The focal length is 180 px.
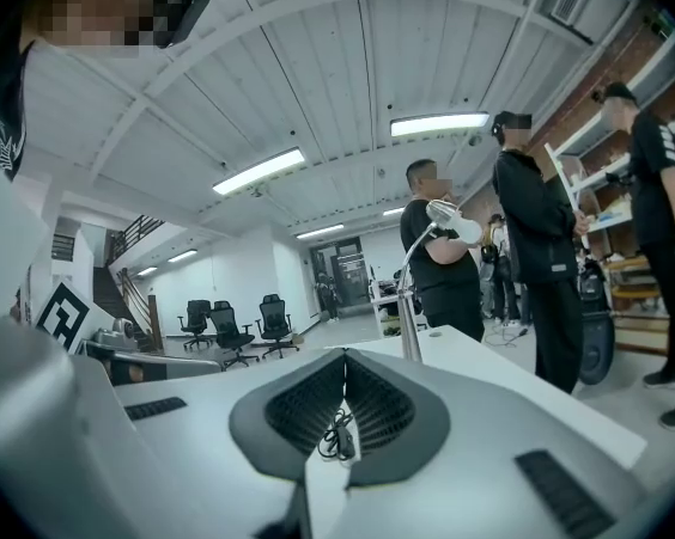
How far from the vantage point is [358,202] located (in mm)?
3863

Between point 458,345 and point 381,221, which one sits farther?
point 381,221

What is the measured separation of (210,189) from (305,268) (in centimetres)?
277.7

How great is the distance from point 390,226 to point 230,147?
3.69m

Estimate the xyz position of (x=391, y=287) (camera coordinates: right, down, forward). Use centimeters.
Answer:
(77.6, 26.0, 250.8)

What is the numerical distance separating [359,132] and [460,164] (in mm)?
2056

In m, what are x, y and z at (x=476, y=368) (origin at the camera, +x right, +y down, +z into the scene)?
(0.337, 0.247, 0.343)

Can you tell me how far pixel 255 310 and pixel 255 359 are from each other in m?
1.07

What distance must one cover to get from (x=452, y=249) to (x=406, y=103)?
6.474ft

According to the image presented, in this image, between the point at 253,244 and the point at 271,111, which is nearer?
the point at 271,111

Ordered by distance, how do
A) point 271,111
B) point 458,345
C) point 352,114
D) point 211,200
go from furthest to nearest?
1. point 211,200
2. point 352,114
3. point 271,111
4. point 458,345

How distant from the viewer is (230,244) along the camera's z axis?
3860 millimetres

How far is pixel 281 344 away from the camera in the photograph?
3255 millimetres

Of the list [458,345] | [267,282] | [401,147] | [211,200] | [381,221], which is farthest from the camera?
[381,221]

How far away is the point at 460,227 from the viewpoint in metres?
0.33

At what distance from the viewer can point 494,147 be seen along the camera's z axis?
201.8 cm

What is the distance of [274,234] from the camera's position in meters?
3.87

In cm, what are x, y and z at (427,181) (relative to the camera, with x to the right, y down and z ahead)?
(43.4, -42.7, 75.8)

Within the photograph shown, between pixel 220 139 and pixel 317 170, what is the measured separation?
1.33 metres

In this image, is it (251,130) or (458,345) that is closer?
(458,345)

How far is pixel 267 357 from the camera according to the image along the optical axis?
2.92 m

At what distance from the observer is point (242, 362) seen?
2696 mm

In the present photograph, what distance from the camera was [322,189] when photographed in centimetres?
311.3
